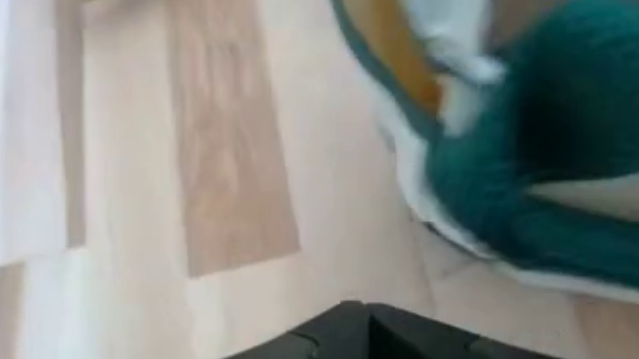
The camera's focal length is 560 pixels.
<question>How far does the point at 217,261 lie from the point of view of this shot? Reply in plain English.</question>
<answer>The z-distance from the camera to the point at 217,261 is 220mm.</answer>
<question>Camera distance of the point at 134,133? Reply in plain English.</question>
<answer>By my estimate, the point at 134,133 is 255mm from the camera.</answer>
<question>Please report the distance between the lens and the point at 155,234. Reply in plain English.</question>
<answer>The point at 155,234 sits 230mm from the camera.</answer>
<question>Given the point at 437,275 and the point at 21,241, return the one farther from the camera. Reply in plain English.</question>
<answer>Out of the point at 437,275 and the point at 21,241, the one further from the camera is the point at 21,241.</answer>
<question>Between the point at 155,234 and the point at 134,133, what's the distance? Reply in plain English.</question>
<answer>The actual distance between the point at 155,234 and the point at 134,133 is close to 53mm.</answer>
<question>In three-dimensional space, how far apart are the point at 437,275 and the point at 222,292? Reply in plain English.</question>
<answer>In the real scene, the point at 437,275 and the point at 222,292 are separated by 82mm, point to point.</answer>
